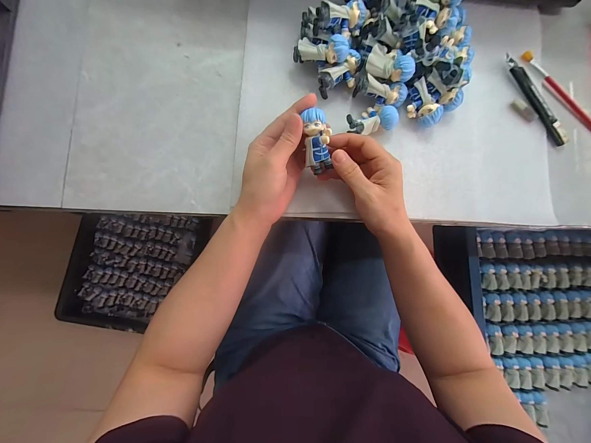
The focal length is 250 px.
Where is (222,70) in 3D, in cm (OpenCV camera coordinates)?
(-9.2, -19.1, 32.1)

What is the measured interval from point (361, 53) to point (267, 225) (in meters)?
0.247

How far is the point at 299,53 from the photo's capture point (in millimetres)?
299

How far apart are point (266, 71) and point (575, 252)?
2.471 feet

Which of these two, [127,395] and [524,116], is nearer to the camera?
[127,395]

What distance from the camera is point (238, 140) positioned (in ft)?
0.996

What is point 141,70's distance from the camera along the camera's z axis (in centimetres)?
31.3

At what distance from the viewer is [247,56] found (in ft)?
1.041

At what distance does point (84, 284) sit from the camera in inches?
36.21

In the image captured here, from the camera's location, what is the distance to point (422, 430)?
21.0cm

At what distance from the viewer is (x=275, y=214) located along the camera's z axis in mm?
277

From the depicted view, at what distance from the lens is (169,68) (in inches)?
12.37

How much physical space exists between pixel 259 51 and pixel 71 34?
0.231 metres

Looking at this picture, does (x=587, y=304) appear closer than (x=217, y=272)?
No

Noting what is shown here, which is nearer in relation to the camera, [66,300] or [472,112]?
[472,112]

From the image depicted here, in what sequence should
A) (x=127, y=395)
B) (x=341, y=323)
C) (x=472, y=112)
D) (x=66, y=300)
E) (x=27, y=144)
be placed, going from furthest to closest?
(x=66, y=300)
(x=341, y=323)
(x=472, y=112)
(x=27, y=144)
(x=127, y=395)

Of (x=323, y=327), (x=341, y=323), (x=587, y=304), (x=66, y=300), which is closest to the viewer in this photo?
(x=323, y=327)

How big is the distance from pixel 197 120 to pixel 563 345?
81.4 cm

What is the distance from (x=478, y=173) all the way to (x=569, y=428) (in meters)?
0.627

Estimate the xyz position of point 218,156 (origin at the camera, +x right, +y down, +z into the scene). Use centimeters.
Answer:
(-9.3, -7.8, 30.7)

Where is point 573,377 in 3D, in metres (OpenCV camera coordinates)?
(0.580, 0.325, 0.532)

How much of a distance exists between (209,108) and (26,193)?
0.733 ft

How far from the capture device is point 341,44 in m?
0.286
